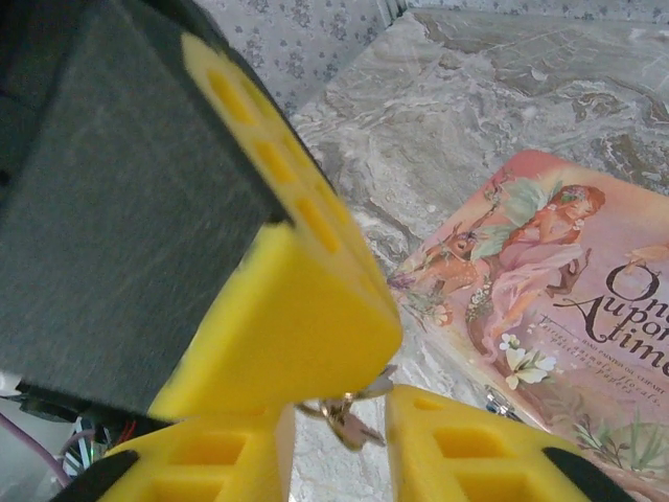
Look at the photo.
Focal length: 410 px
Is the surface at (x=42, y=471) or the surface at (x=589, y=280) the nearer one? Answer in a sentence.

In the depth comparison of the surface at (x=42, y=471) and the surface at (x=589, y=280), the closer one is the surface at (x=589, y=280).

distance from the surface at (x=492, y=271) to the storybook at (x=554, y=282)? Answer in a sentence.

A string stretched from the surface at (x=492, y=271) to the storybook at (x=554, y=282) would measure 42 mm.

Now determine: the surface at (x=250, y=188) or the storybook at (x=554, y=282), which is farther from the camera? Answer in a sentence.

Of the pair the surface at (x=250, y=188) and the storybook at (x=554, y=282), the one farther out is the storybook at (x=554, y=282).

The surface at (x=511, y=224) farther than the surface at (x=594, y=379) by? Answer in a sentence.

With the surface at (x=594, y=379) set to zero depth, the surface at (x=511, y=224) sits at 78 mm.

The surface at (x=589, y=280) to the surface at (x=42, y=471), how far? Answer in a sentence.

From the surface at (x=589, y=280) to the surface at (x=42, y=471) it is 640 mm.

